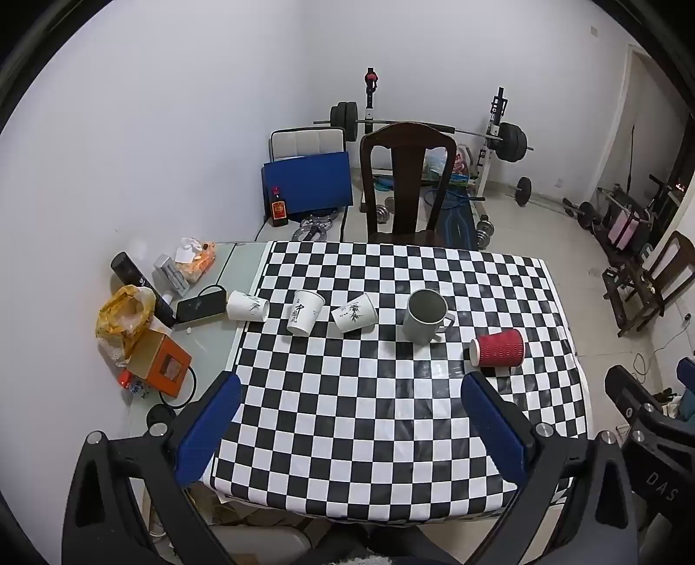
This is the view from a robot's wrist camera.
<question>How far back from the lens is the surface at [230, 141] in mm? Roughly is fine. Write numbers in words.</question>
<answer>Eight hundred fifty-two millimetres.</answer>
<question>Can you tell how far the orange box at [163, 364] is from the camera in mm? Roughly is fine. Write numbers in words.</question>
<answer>Four hundred sixty-four millimetres.</answer>
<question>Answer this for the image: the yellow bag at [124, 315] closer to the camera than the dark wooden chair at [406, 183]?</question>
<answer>Yep.</answer>
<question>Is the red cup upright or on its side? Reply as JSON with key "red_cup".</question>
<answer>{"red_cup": "on its side"}</answer>
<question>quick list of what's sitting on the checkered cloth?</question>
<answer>three white paper cups, grey mug, red cup</answer>
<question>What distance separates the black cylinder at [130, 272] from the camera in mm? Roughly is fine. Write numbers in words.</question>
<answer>Four hundred fifty-five millimetres.</answer>
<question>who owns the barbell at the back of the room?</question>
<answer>Can't tell who owns the barbell from a photo.</answer>
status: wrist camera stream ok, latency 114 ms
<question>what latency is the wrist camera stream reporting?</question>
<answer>The wrist camera stream reports a latency of 114 ms.</answer>
